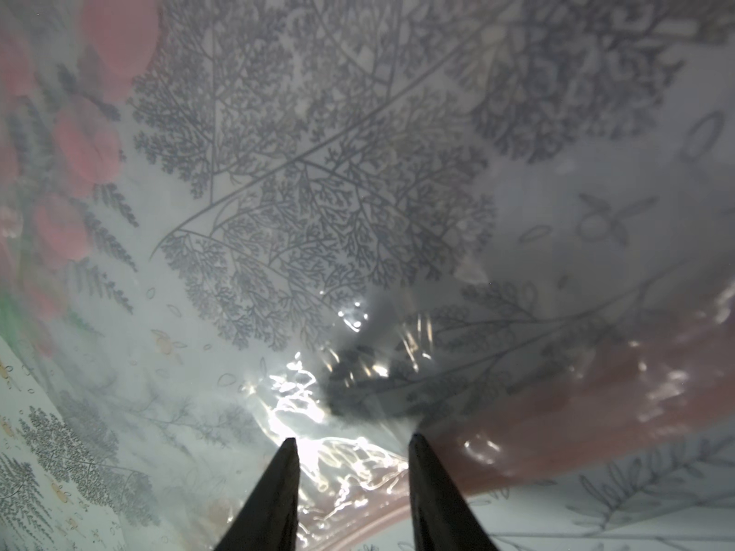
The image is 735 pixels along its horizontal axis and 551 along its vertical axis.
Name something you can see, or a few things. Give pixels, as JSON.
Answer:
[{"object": "pink zipper band", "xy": [574, 405]}]

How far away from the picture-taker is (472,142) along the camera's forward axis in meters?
0.070

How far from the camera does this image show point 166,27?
0.279ft

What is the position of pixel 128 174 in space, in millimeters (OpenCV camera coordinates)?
(-85, -33, 105)

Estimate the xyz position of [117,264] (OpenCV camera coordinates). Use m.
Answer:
(-0.102, -0.004, 0.120)

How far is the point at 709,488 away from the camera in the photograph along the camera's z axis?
0.074 m

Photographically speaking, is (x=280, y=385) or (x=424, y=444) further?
(x=280, y=385)

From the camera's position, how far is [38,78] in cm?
10.6

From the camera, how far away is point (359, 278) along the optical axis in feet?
0.288

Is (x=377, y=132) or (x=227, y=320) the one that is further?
(x=227, y=320)

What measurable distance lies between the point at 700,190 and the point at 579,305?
0.091 ft

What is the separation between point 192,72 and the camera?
0.086 meters

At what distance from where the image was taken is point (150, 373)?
5.22 inches

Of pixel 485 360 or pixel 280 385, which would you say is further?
pixel 280 385

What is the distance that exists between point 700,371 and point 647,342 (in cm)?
1.1

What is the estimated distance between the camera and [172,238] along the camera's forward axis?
0.106 meters

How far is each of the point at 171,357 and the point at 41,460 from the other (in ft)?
0.627

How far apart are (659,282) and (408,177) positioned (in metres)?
0.056
